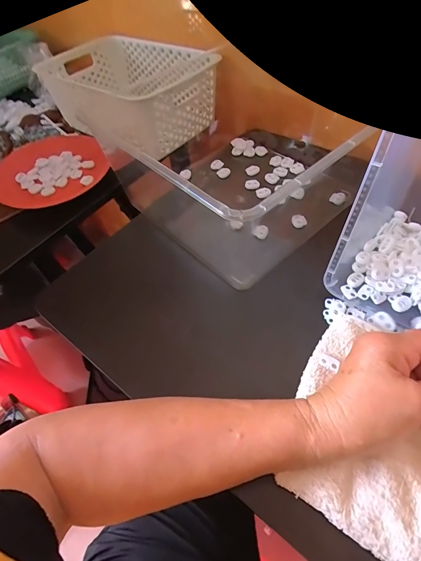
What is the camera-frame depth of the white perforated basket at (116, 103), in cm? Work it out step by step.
Edges: (33, 69), (215, 99)
Physical size across the line of sight ≈ 36.5 cm
Size in the image = √((215 − 33)² + (99 − 69)²) = 184 px
Focal length ≈ 310 px
Depth = focal length × physical size ÷ size in the image = 310 × 36.5 ÷ 184 = 61.5 cm
